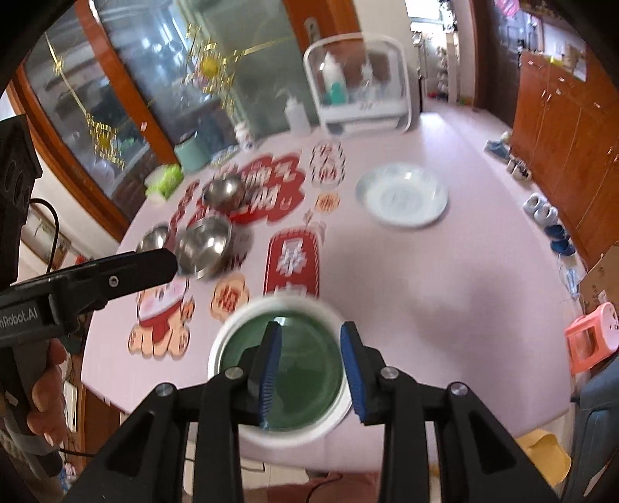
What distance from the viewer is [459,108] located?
79.10 inches

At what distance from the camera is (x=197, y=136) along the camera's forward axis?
673mm

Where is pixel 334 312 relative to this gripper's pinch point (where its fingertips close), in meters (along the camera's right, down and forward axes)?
(0.031, 0.028, 0.194)

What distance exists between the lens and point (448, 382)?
24.3cm

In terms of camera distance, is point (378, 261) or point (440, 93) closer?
point (378, 261)

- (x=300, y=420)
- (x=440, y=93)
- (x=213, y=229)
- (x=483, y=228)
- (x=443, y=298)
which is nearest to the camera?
(x=300, y=420)

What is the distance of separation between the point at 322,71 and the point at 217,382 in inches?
25.63

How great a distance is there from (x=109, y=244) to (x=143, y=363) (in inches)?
57.45

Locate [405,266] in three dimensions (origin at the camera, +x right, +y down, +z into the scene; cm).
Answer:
(15.0, 0.0, 35.2)

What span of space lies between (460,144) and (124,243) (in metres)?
1.11

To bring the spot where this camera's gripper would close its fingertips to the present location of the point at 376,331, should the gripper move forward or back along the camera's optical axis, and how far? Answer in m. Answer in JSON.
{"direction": "forward", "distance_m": 0.182}

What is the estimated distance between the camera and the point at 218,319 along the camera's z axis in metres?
0.39

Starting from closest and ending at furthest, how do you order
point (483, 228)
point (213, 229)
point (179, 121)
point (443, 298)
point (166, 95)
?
point (443, 298), point (483, 228), point (213, 229), point (166, 95), point (179, 121)

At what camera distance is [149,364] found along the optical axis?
367mm

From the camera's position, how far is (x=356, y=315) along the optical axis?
33.2 centimetres

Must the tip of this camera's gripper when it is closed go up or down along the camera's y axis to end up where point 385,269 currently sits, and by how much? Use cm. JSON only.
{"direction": "up", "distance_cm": 3.2}

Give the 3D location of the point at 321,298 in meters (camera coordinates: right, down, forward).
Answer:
(0.016, 0.049, 0.361)

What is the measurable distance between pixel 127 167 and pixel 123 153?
201 mm

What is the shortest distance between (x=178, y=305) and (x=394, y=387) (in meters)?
0.47

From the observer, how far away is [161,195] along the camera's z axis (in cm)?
67.2

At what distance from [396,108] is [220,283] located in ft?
1.94

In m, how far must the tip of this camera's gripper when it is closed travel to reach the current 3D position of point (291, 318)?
0.22

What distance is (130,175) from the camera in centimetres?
118.7

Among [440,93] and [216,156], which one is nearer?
[216,156]

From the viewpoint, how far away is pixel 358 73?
0.45 meters

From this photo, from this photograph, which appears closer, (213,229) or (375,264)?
(375,264)

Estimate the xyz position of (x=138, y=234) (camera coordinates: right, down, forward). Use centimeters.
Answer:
(-58.4, -10.7, 64.1)
